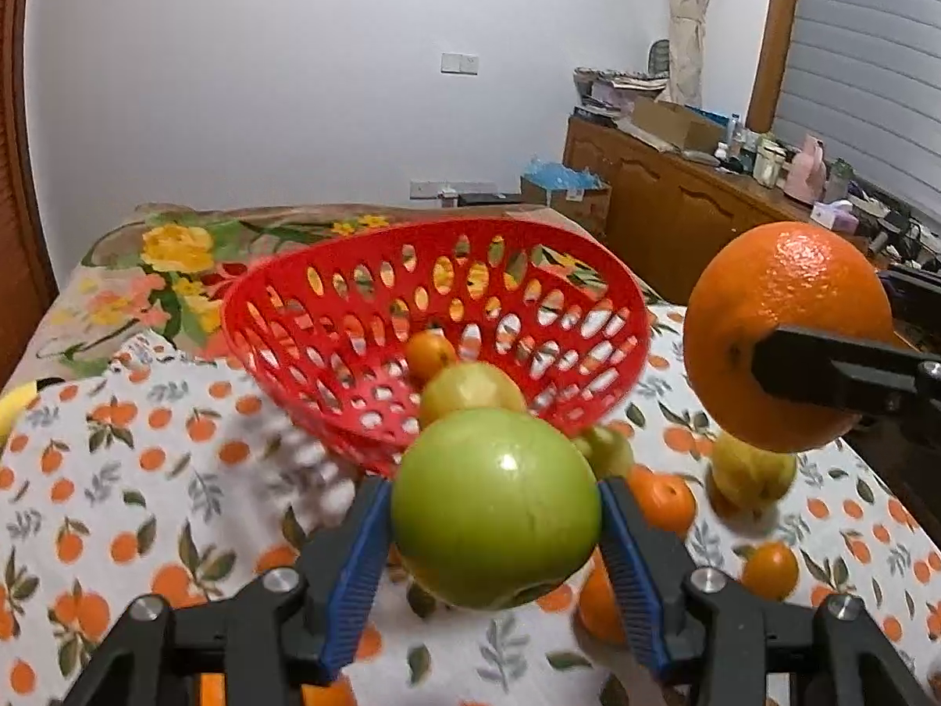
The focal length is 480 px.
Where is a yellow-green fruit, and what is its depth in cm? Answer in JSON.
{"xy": [471, 391], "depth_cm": 25.7}
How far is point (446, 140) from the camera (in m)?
2.025
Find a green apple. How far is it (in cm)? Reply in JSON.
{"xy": [494, 508], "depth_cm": 9.4}
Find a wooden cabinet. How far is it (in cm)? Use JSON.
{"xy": [689, 204], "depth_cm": 155.6}
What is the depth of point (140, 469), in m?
0.242
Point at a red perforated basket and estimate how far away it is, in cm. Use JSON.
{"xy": [315, 321], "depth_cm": 31.3}
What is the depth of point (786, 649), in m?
0.061
